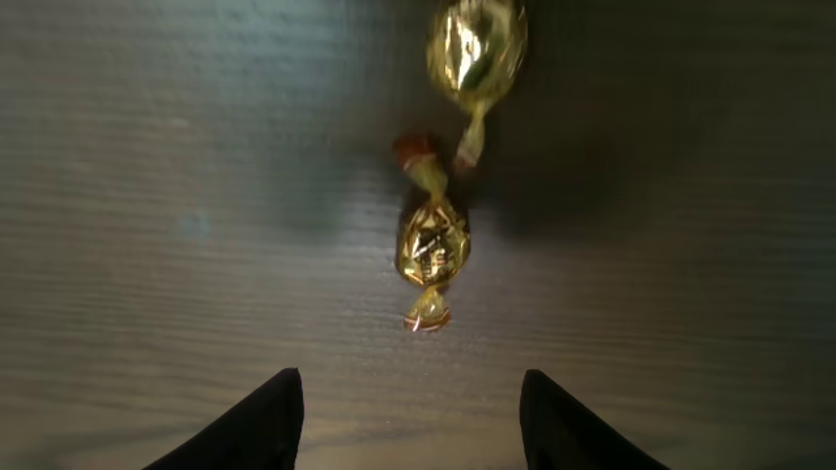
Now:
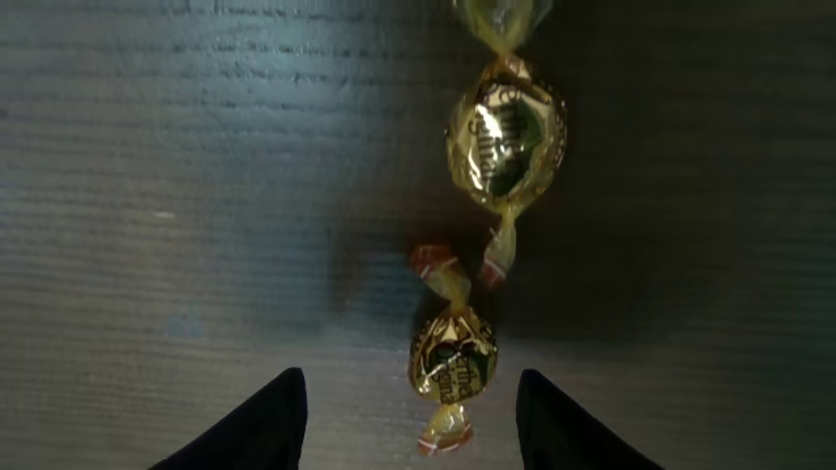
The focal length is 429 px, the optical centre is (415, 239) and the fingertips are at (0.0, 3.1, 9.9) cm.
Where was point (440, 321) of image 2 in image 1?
[421, 211]
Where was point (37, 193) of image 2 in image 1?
[60, 102]
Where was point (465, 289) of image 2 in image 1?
[443, 182]
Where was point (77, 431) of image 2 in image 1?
[105, 330]
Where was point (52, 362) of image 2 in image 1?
[82, 264]
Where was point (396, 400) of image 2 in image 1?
[385, 295]
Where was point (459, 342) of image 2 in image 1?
[437, 227]
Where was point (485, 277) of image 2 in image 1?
[459, 167]
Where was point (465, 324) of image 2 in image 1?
[443, 213]
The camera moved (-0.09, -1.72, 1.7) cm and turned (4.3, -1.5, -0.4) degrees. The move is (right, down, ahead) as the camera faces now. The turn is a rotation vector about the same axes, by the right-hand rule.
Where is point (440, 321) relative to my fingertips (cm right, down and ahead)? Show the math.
Same point in image 1: (421, 211)
Lens distortion: small
With the camera's turn undone = (421, 211) rotated by (-4.3, 1.5, 0.4) degrees = (432, 243)
Disparity in y = 243 − 321 = -78 px
Pixels from centre = 243 − 239 = 4 px
Depth = (focal length × move down − pixels from centre × move ahead) ÷ disparity = (429 × (-1.72) − 4 × 1.7) ÷ (-78) = (-737.88 − 6.8) ÷ (-78) = -744.68 ÷ (-78) = 9.5 cm
Right of the camera = (x − centre x) × depth ÷ focal length = (440 − 415) × 9.5 ÷ 429 = 0.6 cm
Down from the camera = (y − centre y) × depth ÷ focal length = (321 − 239) × 9.5 ÷ 429 = 1.8 cm
Offset = (right, down, depth) − fingertips = (0.6, 1.8, 9.5) − (0.0, 3.1, 9.9) = (0.6, -1.3, -0.4) cm
Would closing now pinch that exact spot? maybe
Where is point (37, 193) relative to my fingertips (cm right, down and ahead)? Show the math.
Same point in image 1: (60, 102)
Lens distortion: small
With the camera's turn undone = (60, 102) rotated by (-4.3, 1.5, 0.4) degrees = (86, 137)
Disparity in y = 137 − 193 = -56 px
Pixels from centre = 137 − 239 = -102 px
Depth = (focal length × move down − pixels from centre × move ahead) ÷ disparity = (429 × (-1.72) − (-102) × 1.7) ÷ (-56) = (-737.88 − (-173.4)) ÷ (-56) = -564.48 ÷ (-56) = 10.1 cm
Right of the camera = (x − centre x) × depth ÷ focal length = (37 − 415) × 10.1 ÷ 429 = -8.9 cm
Down from the camera = (y − centre y) × depth ÷ focal length = (193 − 239) × 10.1 ÷ 429 = -1.1 cm
Offset = (right, down, depth) − fingertips = (-8.9, -1.1, 10.1) − (0.0, 3.1, 9.9) = (-8.9, -4.2, 0.2) cm
Would closing now pinch that exact spot? no
